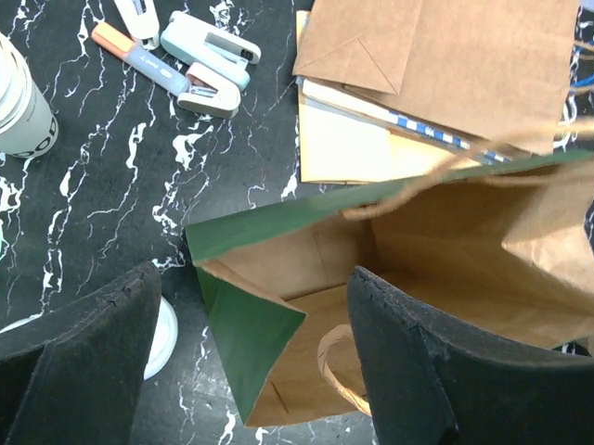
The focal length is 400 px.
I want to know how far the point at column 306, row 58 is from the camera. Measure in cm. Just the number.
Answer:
44.6
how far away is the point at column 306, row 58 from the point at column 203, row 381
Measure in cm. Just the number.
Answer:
36.6
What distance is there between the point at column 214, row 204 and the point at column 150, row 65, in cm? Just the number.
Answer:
16.5
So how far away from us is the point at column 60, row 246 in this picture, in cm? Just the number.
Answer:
39.2
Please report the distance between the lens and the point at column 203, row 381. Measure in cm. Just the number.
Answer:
41.3
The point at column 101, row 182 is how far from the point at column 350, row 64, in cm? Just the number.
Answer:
29.6
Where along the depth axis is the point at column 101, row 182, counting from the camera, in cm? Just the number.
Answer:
40.9
